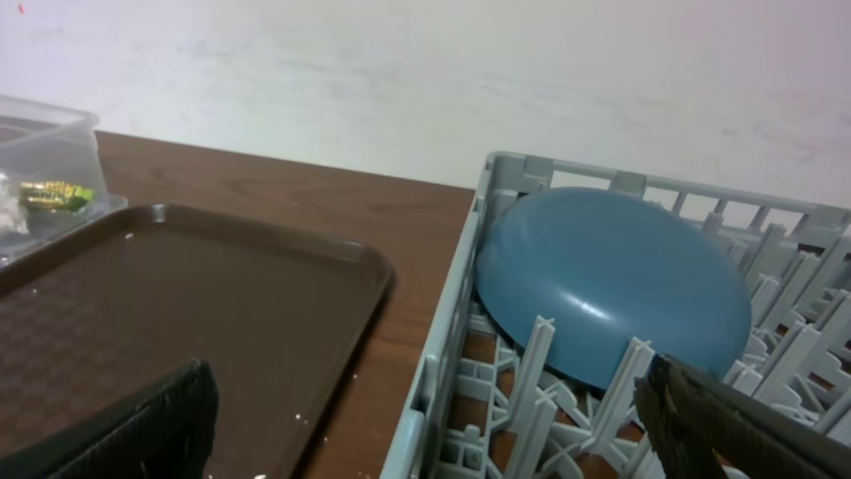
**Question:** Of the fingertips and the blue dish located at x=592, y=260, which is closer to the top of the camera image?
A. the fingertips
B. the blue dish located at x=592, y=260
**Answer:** B

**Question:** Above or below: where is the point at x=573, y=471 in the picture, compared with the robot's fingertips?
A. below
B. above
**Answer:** A

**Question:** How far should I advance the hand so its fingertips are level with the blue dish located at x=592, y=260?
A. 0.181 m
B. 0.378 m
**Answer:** A

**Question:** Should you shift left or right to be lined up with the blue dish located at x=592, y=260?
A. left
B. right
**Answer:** B

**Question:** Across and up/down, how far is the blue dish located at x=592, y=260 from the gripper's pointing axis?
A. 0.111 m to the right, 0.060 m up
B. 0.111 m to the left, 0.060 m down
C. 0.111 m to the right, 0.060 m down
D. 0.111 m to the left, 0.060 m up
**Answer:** C

